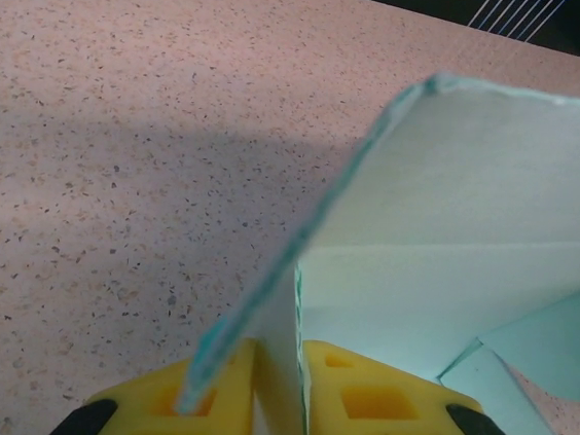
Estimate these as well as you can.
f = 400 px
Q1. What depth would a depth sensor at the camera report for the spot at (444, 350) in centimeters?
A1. 18.9 cm

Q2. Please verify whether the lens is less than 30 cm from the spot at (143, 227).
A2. yes

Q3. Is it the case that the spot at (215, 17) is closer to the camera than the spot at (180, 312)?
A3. no

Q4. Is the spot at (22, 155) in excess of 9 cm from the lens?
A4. yes

